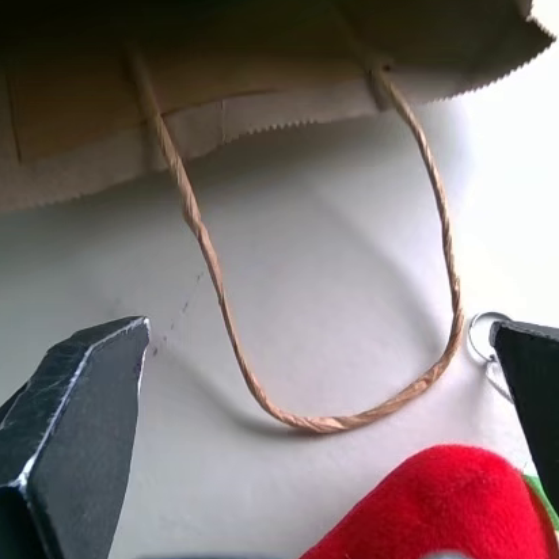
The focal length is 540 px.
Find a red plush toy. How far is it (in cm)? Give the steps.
Location: (455, 498)
Opposite edges: (327, 533), (544, 511)
Apparent size = √((544 − 327)² + (533 − 511)²) = 218 px
True size ≈ 4.2 cm
Depth = focal length × true size ÷ apparent size = 540 × 4.2 ÷ 218 = 10.4 cm
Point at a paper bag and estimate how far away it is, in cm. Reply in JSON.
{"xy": [21, 116], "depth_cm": 14.9}
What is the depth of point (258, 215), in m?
0.159
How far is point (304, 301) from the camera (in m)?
0.148
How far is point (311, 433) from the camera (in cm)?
13.1
